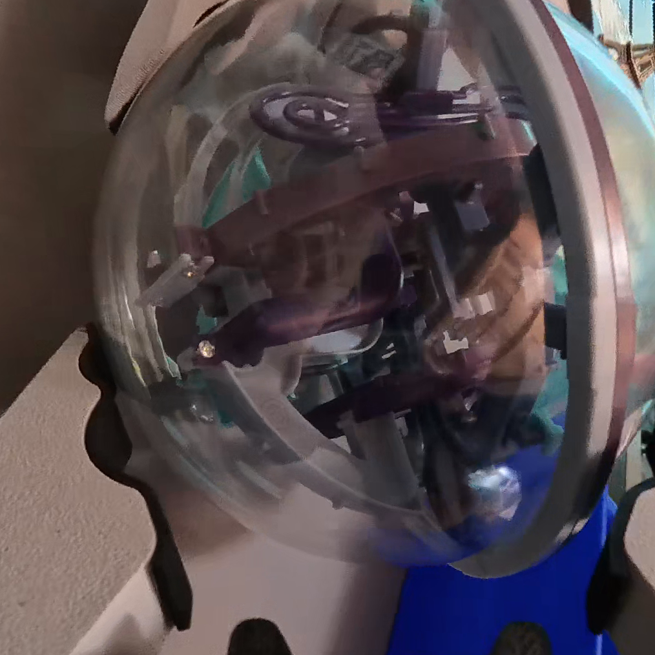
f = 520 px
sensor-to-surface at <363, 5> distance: 4.1 inches
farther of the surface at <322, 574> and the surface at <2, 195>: the surface at <322, 574>
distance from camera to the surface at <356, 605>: 9.1 inches
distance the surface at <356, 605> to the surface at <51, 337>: 6.7 inches
